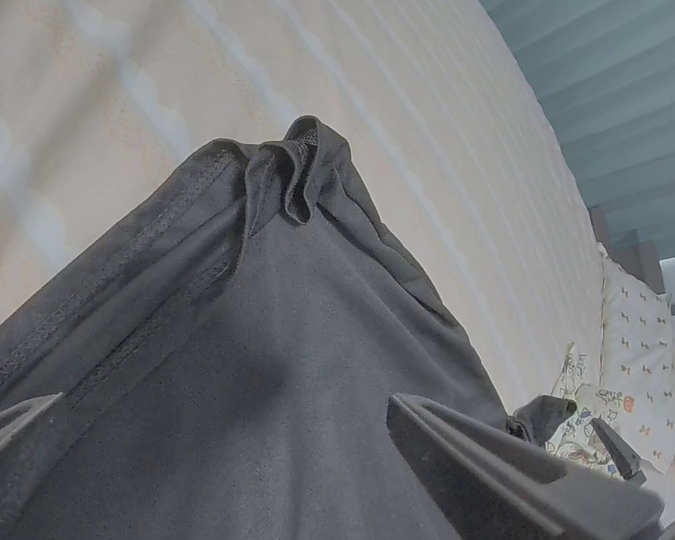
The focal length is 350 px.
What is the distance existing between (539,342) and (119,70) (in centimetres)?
58.0

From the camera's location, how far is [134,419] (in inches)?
4.47

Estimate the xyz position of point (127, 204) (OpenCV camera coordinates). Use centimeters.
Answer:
(-8.7, -2.7, 12.7)

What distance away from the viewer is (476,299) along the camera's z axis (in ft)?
1.156

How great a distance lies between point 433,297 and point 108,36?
0.878 ft

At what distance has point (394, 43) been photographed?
1.123ft

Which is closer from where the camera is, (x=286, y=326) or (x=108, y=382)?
(x=108, y=382)

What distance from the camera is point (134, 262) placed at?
121 mm

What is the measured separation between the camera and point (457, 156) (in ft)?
1.255

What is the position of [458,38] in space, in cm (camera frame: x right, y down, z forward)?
(23.2, -38.1, 53.7)

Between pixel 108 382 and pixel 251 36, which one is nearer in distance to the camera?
pixel 108 382

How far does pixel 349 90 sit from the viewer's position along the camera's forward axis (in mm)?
259

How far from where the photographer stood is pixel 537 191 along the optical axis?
25.57 inches

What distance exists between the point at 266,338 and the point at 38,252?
10.6 centimetres

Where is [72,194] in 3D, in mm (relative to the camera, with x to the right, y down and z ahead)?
(-103, -29, 109)

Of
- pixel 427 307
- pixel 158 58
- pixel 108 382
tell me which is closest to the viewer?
pixel 108 382

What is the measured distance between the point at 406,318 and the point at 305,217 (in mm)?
106

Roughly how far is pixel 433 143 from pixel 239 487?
0.329 m

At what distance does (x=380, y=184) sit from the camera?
26.2 centimetres

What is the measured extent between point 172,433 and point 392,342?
0.480 ft

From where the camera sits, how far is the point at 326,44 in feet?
0.824

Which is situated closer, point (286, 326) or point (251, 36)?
point (286, 326)

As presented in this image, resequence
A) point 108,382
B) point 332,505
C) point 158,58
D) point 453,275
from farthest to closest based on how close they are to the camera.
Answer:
point 453,275 > point 332,505 > point 158,58 > point 108,382
